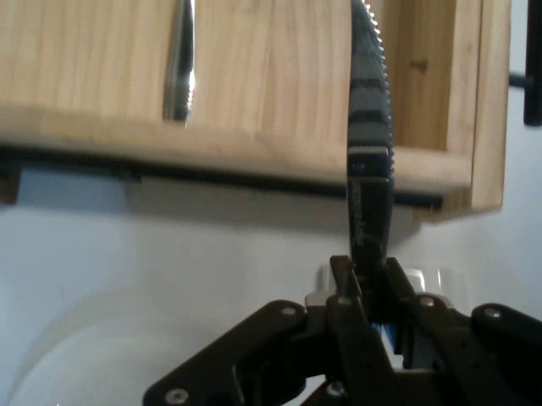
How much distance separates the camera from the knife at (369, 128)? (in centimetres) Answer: Roughly 16.5 cm from the viewpoint.
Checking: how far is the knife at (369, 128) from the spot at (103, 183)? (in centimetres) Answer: That's roughly 25.6 cm.
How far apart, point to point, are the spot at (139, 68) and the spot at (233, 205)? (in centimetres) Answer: Somewhere around 11.8 cm.
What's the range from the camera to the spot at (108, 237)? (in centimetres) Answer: Approximately 36.5 cm.
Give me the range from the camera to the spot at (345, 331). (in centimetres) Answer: 11.8 cm from the camera.
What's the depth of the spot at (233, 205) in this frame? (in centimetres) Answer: Depth: 37.1 cm.
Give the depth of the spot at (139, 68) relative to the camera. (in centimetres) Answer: Roughly 36.8 cm.
